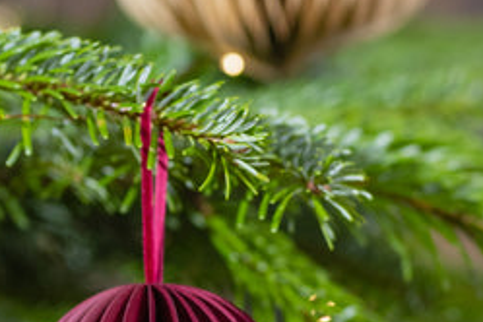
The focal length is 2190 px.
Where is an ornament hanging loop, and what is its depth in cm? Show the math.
Location: (154, 194)
Opposite edges: (152, 92), (154, 286)
Apparent span = sqrt((154 - 152)**2 + (286 - 92)**2) = 194 px
Real span ~ 4.0 cm
Depth = focal length * real span / apparent span = 2190 * 4.0 / 194 = 45.2 cm
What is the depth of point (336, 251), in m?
0.582
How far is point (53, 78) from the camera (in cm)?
46.1
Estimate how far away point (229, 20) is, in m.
0.576
